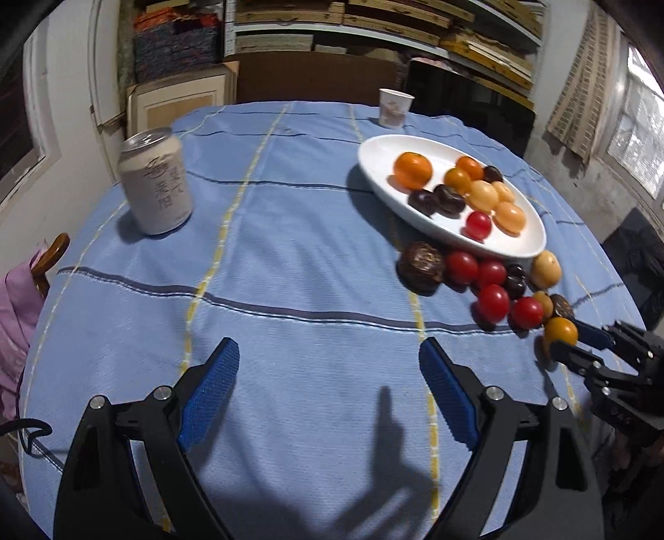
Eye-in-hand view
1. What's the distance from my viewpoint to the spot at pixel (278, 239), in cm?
21.1 centimeters
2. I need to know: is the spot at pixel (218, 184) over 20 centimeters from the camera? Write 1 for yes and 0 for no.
1
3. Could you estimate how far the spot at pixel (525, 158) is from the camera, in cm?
129.9 centimeters
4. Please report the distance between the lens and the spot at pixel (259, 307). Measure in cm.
16.8 centimeters
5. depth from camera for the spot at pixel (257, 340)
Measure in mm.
152 millimeters
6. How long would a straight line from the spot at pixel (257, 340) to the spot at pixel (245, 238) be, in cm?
9.5 centimeters
